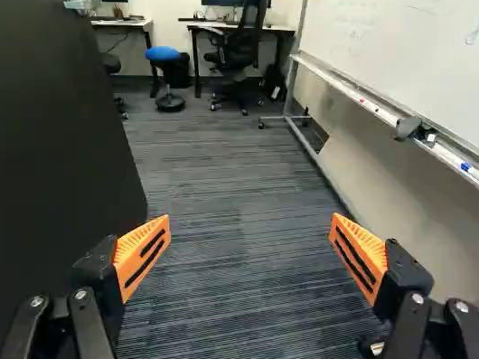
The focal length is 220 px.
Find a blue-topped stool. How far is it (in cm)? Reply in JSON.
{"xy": [169, 60], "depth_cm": 205.3}
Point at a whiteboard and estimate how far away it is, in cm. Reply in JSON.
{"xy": [422, 23], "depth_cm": 75.9}
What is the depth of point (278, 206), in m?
1.36
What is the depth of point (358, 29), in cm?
108.0
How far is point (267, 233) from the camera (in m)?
1.20
